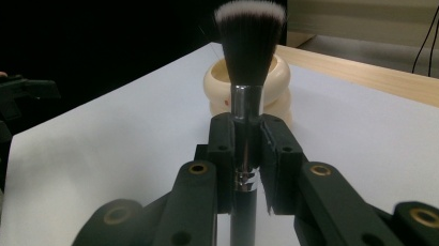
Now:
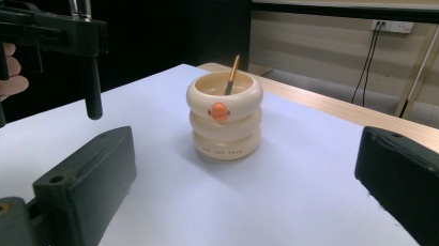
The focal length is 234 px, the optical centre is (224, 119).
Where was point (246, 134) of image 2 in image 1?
hidden
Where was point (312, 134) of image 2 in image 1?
[354, 116]
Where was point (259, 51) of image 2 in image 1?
[300, 17]
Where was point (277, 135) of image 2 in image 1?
[312, 119]
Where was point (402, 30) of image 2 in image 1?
out of view
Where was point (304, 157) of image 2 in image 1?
[343, 146]
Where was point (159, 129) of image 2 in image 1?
[184, 118]
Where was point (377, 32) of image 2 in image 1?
out of view
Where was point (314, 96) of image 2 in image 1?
[360, 68]
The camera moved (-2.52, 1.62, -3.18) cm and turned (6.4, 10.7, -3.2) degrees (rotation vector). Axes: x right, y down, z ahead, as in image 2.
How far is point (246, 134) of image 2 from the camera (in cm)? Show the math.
Same point in image 1: hidden, so can't triangulate
Depth ≈ 30.1 cm
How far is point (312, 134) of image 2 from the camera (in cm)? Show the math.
Same point in image 1: (354, 116)
Lens distortion: small
Corrected for the turn = (354, 116) rotated by (-6.4, -10.7, 3.2) degrees = (301, 147)
Disparity in y = 147 − 134 = 13 px
Pixels from centre = 147 − 119 = 28 px
Depth = (focal length × move down − pixels from centre × move ahead) / disparity = (234 × 1.62 − 28 × (-3.18)) / 13 = (379.08 − (-89.04)) / 13 = 468.12 / 13 = 36.0 cm
